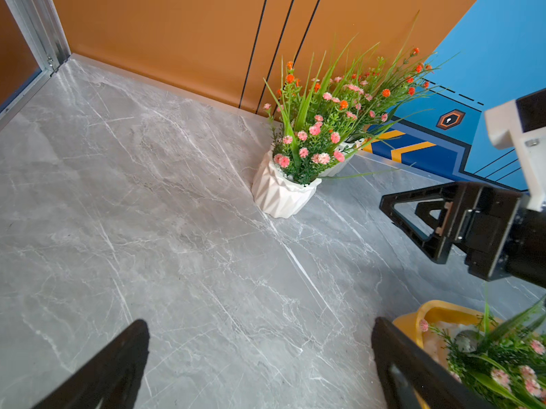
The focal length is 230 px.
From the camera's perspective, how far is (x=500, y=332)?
0.790 ft

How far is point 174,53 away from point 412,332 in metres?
0.533

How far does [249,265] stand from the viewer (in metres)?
0.315

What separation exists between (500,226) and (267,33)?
0.379m

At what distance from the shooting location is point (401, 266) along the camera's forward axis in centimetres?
40.6

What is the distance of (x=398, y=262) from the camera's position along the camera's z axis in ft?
1.339

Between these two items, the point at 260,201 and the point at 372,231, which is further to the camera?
the point at 372,231

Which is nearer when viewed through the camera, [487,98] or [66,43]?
[66,43]

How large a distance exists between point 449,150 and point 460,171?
0.096 meters

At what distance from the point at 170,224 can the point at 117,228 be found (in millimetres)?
61

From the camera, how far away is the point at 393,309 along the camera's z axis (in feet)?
1.185

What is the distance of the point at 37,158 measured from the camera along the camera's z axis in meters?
0.282

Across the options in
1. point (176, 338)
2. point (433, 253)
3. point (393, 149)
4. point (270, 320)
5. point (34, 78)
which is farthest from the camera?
point (393, 149)

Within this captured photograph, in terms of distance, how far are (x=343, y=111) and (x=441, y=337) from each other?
0.866ft

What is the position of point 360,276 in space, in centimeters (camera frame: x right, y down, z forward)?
(13.6, 10.5, 36.9)

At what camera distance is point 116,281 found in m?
0.254

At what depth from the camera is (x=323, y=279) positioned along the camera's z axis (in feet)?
1.127

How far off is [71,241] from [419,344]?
408 millimetres

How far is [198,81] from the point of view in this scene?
438 millimetres

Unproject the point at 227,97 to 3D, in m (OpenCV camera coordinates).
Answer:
(-0.094, -0.206, 0.464)

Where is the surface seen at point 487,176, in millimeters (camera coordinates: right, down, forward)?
(543, -68, 611)

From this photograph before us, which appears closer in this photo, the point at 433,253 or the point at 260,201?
the point at 433,253

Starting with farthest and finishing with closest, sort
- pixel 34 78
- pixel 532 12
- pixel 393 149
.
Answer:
1. pixel 393 149
2. pixel 34 78
3. pixel 532 12
